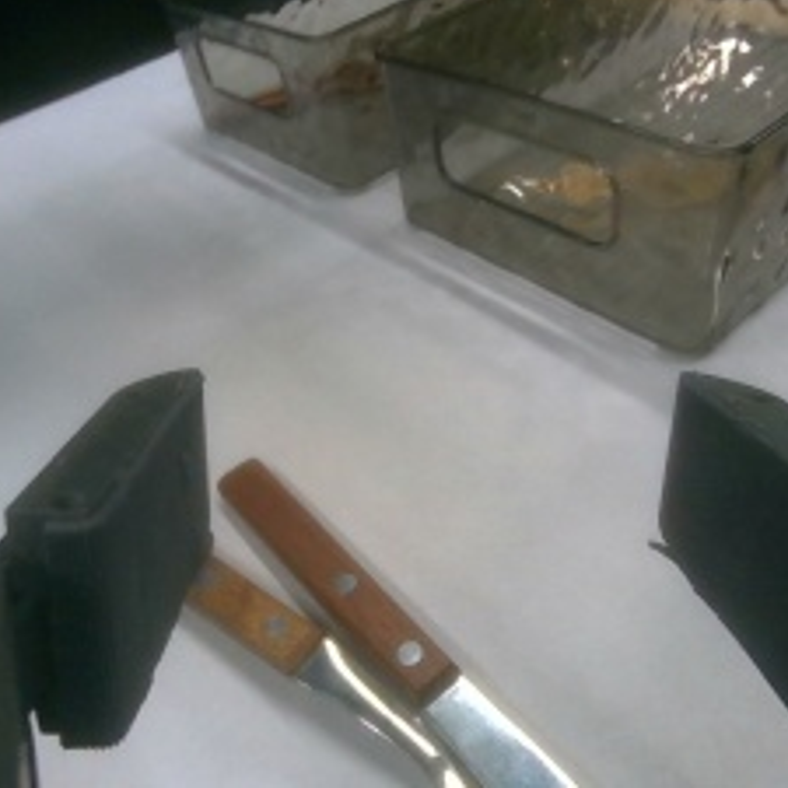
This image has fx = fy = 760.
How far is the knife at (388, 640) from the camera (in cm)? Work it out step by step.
Real size ≈ 1.4 cm
Edges: (369, 659), (411, 618)
Size in pixels = √((411 - 369)² + (659 - 618)²) = 59 px
Depth = focal length × real size / size in pixels = 760 × 1.4 / 59 = 18.0 cm
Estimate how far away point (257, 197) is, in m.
0.385
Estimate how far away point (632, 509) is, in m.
0.216
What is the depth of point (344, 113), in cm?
34.2
